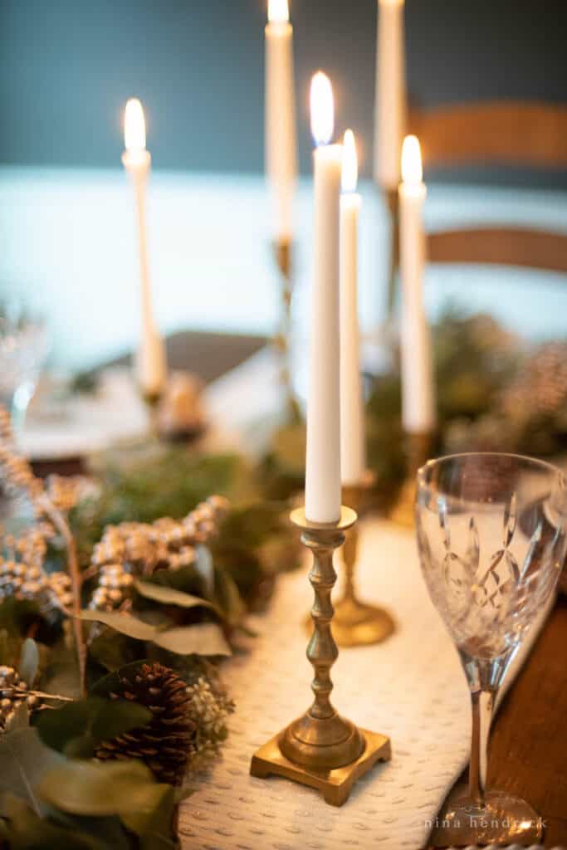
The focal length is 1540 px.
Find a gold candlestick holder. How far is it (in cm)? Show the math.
Position in the image: (321, 724)
Opposite edges: (324, 523), (324, 798)
Size in pixels = 798 - 523 = 275 px
Real size ~ 16.6 cm
Depth = focal length * real size / size in pixels = 1540 * 16.6 / 275 = 93.0 cm
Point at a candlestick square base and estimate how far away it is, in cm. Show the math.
Position in the image: (321, 779)
Opposite edges: (250, 770), (391, 756)
Size in pixels = sqrt((391 - 250)**2 + (770 - 756)**2) = 142 px
Real size ~ 8.6 cm
Depth = focal length * real size / size in pixels = 1540 * 8.6 / 142 = 93.3 cm
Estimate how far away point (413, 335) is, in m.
1.274
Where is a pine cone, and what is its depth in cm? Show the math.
Position in the image: (163, 726)
Opposite edges: (151, 664), (160, 781)
Size in pixels = sqrt((160 - 151)**2 + (781 - 664)**2) = 117 px
Real size ~ 6.7 cm
Depth = focal length * real size / size in pixels = 1540 * 6.7 / 117 = 88.2 cm
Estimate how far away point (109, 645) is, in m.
0.961
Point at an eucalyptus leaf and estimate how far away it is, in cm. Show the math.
Position in the image: (102, 789)
Opposite edges: (39, 784), (163, 793)
Size in pixels = sqrt((163 - 39)**2 + (793 - 784)**2) = 124 px
Real size ~ 6.3 cm
Depth = focal length * real size / size in pixels = 1540 * 6.3 / 124 = 78.2 cm
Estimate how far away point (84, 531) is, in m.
1.140
